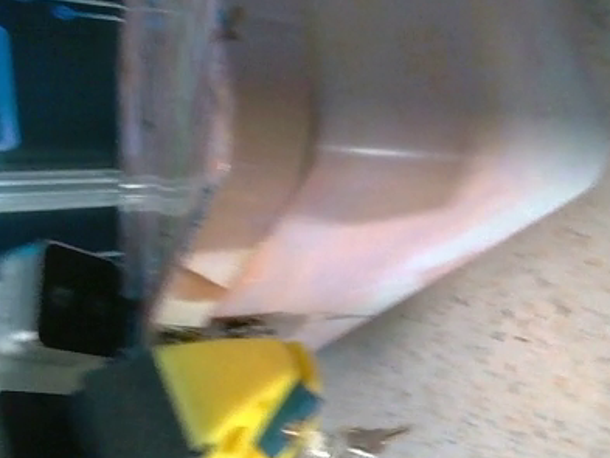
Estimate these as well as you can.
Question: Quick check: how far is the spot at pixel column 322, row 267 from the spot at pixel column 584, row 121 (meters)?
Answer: around 0.07 m

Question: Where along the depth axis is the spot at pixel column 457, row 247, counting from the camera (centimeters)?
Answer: around 15 cm

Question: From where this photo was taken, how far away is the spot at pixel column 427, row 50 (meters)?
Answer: around 0.11 m

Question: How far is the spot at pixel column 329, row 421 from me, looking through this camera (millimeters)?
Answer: around 336 mm

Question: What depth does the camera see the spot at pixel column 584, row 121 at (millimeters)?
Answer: around 123 mm

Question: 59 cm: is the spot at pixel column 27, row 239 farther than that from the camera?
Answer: yep

